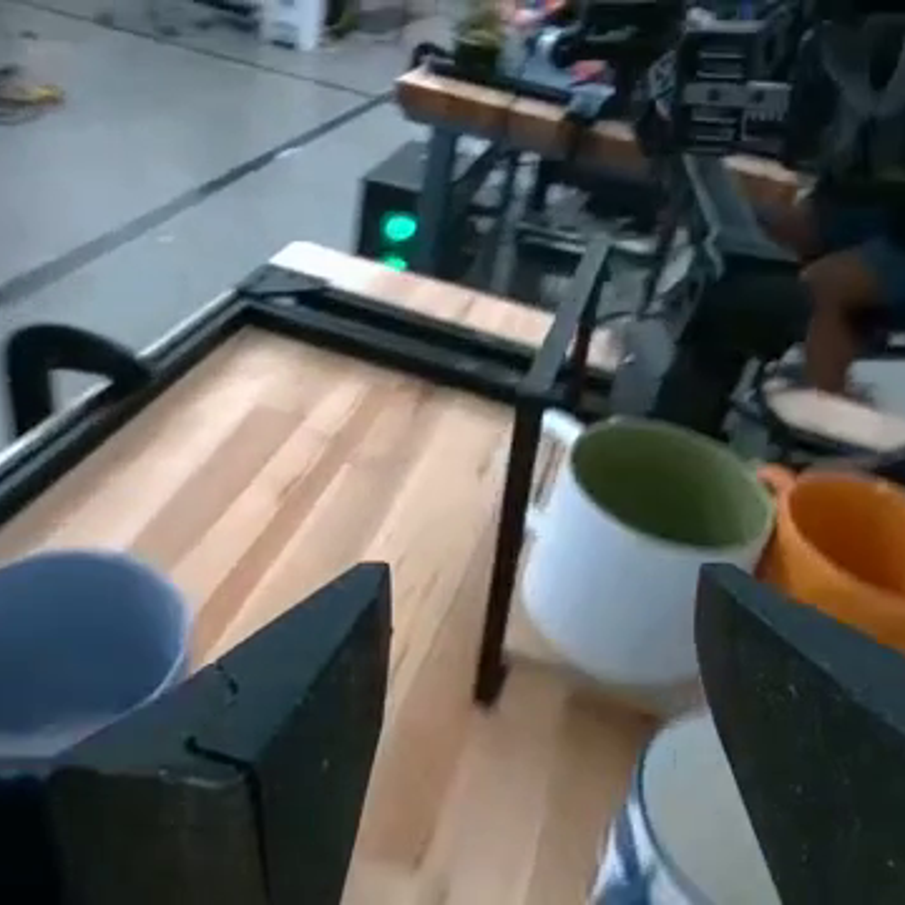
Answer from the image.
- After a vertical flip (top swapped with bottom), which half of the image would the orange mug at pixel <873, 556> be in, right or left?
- right
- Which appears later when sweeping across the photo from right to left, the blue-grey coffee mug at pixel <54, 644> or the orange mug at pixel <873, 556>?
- the blue-grey coffee mug
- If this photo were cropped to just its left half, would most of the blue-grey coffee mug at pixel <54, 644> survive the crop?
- yes
